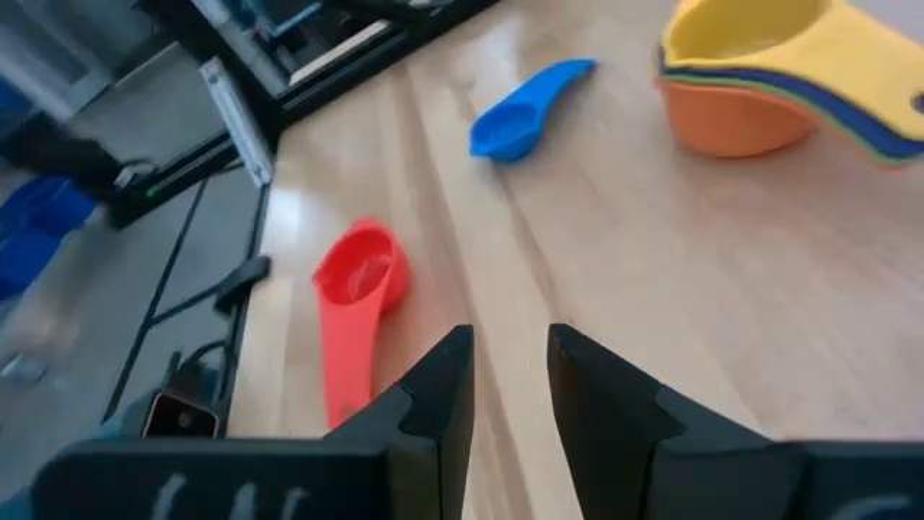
The dark blue cup closer than 44 centimeters to the fingertips?
Yes.
